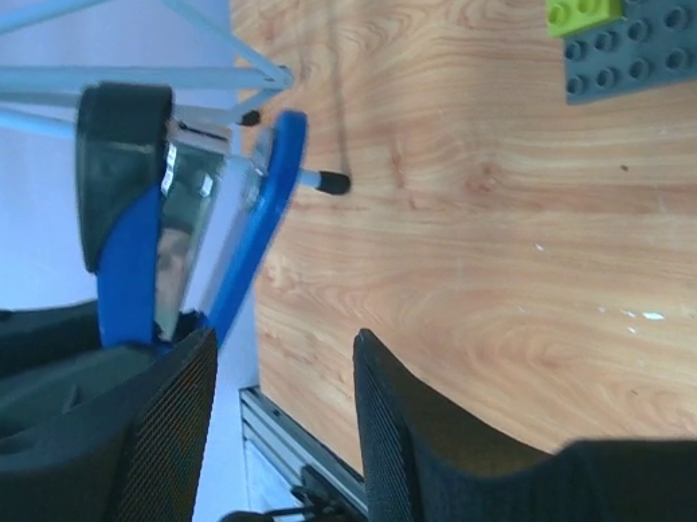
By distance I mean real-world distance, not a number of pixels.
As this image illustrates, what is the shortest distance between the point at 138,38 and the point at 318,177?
1.174 feet

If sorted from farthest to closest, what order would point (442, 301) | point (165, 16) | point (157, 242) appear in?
point (165, 16) > point (442, 301) > point (157, 242)

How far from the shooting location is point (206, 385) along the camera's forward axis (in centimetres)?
12.0

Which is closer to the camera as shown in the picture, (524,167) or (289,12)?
(524,167)

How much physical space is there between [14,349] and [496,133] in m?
0.278

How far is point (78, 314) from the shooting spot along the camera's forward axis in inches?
9.33

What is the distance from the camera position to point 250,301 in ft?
2.517

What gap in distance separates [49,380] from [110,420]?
6.20 inches

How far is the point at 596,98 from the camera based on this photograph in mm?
277

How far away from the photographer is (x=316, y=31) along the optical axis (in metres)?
0.505

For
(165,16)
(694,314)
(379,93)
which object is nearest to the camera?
(694,314)

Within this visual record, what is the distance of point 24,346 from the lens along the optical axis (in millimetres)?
243

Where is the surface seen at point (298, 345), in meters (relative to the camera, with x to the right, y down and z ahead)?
(-0.055, 0.092, 0.629)

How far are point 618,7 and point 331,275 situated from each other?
0.339 m

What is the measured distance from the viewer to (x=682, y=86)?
25.1 cm

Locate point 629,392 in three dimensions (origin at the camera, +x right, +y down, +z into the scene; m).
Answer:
(0.137, 0.064, 0.291)

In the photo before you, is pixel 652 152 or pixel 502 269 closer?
pixel 652 152

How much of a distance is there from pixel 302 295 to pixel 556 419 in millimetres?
322

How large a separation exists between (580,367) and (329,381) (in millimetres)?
303

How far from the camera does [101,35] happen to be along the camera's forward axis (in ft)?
2.143

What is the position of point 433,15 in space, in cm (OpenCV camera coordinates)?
(5.4, -15.9, 37.7)

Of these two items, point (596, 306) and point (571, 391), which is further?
point (571, 391)

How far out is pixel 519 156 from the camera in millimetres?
331
